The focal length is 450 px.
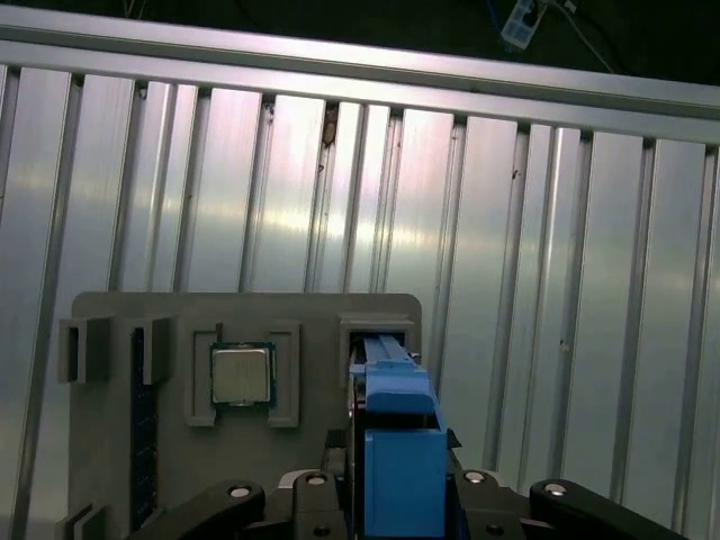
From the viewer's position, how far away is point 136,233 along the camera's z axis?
0.896 feet

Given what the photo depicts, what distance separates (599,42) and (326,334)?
4.117ft

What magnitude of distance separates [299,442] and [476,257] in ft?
0.504

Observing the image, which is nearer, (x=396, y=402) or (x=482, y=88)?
(x=396, y=402)

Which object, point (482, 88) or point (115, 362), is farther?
point (482, 88)

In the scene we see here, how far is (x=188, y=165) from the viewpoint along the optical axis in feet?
0.904

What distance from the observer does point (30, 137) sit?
0.899 feet

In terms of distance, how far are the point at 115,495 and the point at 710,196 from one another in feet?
1.337

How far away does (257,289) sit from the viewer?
270 millimetres

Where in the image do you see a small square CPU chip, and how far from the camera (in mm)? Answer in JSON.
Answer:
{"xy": [242, 375], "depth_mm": 249}

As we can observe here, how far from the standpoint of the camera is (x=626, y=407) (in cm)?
27.4

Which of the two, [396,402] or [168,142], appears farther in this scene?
[168,142]

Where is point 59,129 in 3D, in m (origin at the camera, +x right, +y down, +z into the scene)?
(-0.186, -0.091, 0.275)

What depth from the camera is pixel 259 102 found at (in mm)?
276

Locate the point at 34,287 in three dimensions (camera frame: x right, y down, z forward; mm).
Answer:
(-199, 7, 271)

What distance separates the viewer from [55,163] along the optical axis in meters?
0.274

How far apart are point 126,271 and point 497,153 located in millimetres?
240

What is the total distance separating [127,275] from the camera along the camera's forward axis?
0.889 ft
